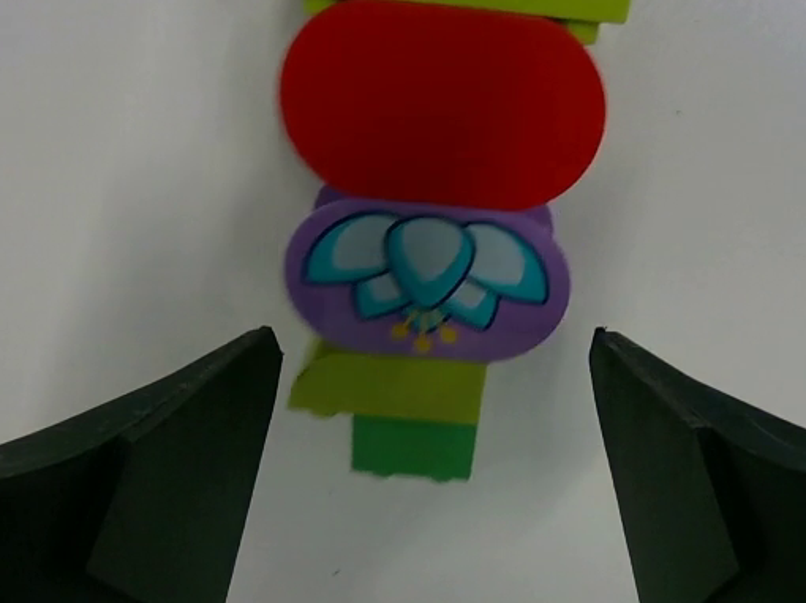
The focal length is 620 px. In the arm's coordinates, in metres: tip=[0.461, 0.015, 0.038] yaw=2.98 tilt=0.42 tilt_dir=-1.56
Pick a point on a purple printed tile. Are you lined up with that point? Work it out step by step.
Purple printed tile: at (386, 277)
Spot straight below the gripper: (433, 345)
Gap right in the image ≈ -0.009 m
Gap up in the image ≈ 0.021 m
Image right, in the arm's axes = (cos(yaw), sin(yaw)) = (cos(2.98), sin(2.98)) = (-0.987, 0.161)
Image up, in the arm's axes = (-sin(yaw), cos(yaw)) = (-0.161, -0.987)
Move = gap right · image right + gap up · image up = -0.009 · (-0.987, 0.161) + 0.021 · (-0.161, -0.987) = (0.006, -0.022) m
Target = tip + move = (0.461, 0.015) + (0.006, -0.022) = (0.467, -0.007) m
Length of the move = √(0.006² + (-0.022)²) = 0.023 m
Lined up (within 0.02 m)? 0.023 ≥ 0.02, so no
